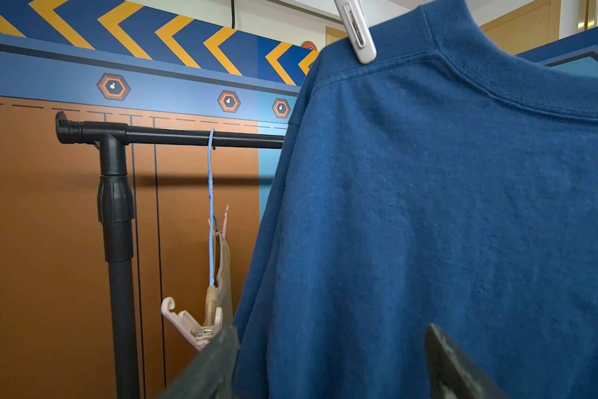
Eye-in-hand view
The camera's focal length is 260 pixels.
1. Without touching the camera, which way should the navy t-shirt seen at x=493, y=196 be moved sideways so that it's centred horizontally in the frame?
left
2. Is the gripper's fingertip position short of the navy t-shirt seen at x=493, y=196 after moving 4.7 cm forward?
yes
